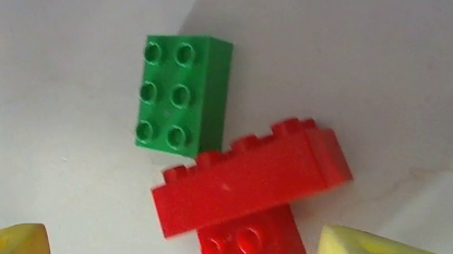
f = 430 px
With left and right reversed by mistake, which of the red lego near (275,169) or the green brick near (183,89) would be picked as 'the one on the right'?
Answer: the green brick
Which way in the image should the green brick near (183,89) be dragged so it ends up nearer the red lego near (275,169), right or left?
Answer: right
